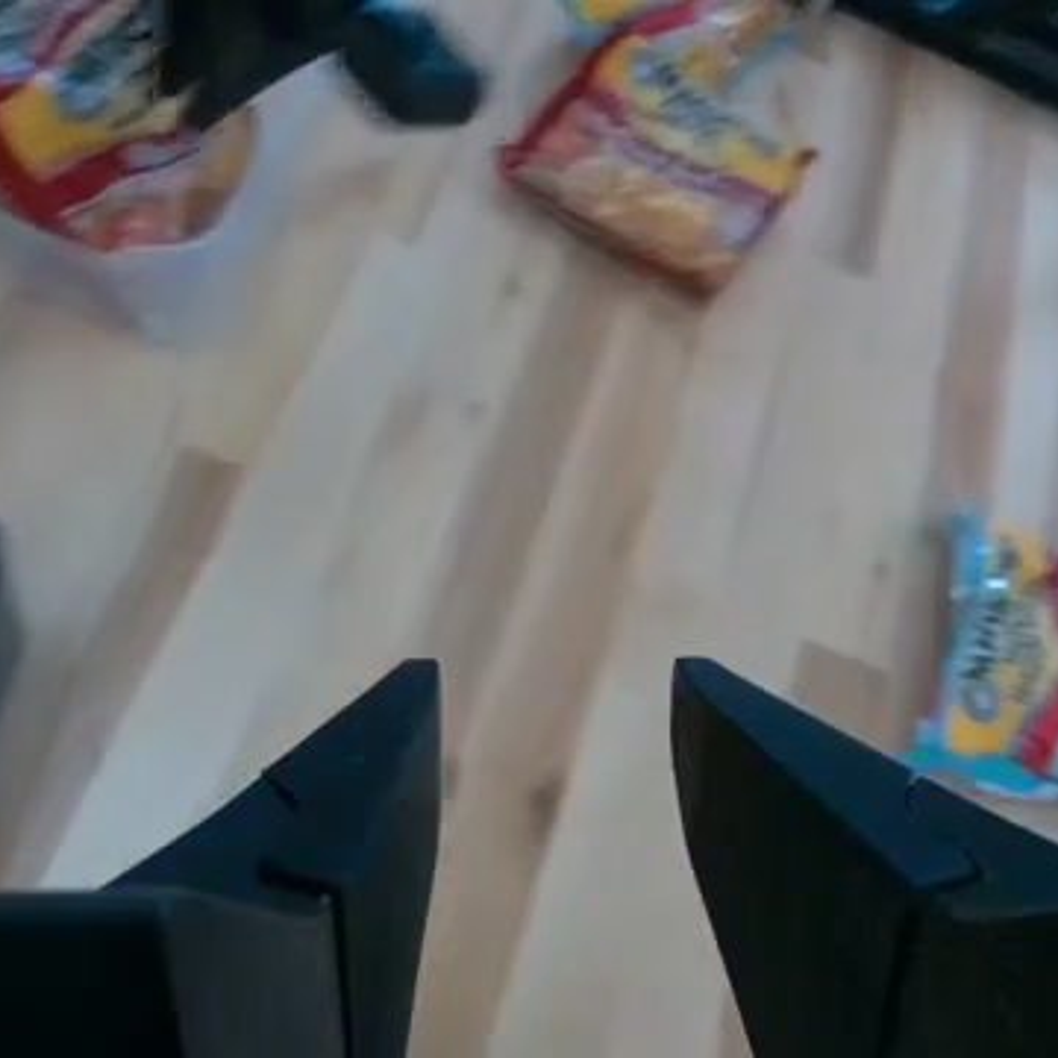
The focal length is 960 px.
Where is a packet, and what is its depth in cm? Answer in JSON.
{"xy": [639, 157], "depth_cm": 49.3}
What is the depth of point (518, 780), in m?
0.40
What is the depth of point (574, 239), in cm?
51.1
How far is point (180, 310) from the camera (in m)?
0.43
